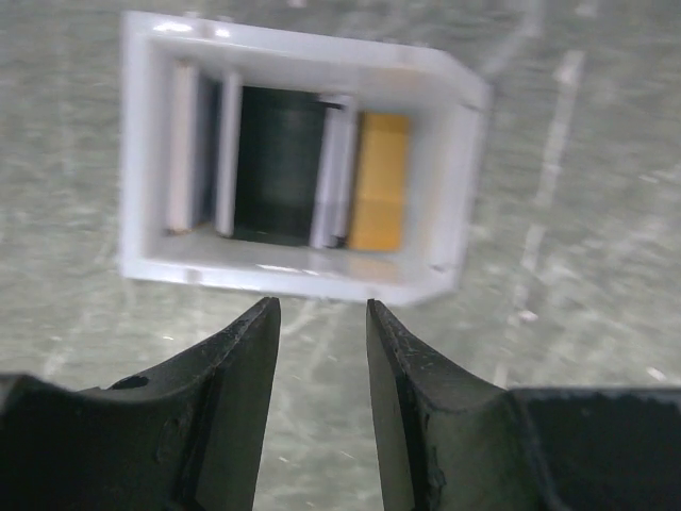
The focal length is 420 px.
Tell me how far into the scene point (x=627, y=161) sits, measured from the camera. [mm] 276 mm.
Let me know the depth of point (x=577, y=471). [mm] 31 mm.
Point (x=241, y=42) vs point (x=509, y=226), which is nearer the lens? Point (x=241, y=42).
